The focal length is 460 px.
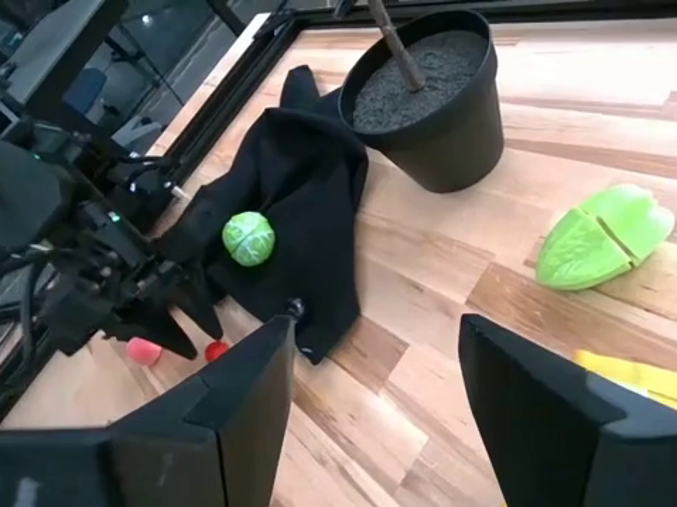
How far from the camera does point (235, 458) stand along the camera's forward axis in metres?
0.07

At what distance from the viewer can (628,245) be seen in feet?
0.83

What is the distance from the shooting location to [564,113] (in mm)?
361

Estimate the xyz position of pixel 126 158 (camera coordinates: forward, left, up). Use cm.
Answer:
(64.8, 30.1, 13.4)

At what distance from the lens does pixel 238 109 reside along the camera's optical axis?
0.68 meters

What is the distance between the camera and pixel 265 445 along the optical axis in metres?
0.08

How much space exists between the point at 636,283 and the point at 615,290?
0.01m

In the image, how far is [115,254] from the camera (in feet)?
1.17

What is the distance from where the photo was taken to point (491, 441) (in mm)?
89

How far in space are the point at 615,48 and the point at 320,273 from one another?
0.994 ft

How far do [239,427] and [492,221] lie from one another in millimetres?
316

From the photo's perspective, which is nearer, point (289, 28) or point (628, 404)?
point (628, 404)

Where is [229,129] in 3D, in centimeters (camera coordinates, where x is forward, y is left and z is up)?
(66.7, 15.9, 18.1)

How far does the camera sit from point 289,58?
26.57 inches

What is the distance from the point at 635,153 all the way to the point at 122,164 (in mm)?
608

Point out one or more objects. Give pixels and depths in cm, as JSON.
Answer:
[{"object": "lime-green ball", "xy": [250, 239], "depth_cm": 44.3}]

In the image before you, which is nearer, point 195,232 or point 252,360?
point 252,360

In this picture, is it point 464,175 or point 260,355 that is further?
point 464,175
